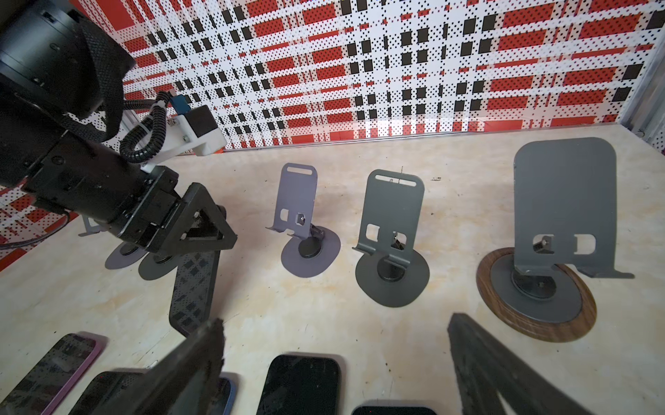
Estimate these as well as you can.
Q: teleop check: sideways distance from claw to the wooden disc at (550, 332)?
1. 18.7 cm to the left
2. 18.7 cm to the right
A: 2
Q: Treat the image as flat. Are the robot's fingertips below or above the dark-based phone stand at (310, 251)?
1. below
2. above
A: 1
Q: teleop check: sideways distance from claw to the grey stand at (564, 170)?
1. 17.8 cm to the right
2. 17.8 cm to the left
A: 1
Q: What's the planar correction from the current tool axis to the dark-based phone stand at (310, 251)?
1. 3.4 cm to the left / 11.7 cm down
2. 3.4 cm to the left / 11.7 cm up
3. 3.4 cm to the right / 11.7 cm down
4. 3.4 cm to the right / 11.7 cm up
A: 1
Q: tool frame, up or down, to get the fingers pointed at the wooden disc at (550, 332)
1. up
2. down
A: 2
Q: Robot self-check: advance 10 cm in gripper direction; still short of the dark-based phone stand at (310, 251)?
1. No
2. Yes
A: 2
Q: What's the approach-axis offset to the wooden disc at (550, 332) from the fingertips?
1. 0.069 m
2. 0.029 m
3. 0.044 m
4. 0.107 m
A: 1
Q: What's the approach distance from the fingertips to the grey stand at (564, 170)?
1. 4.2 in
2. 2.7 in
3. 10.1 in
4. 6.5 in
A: 1
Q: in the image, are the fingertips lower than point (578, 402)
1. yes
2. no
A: 2
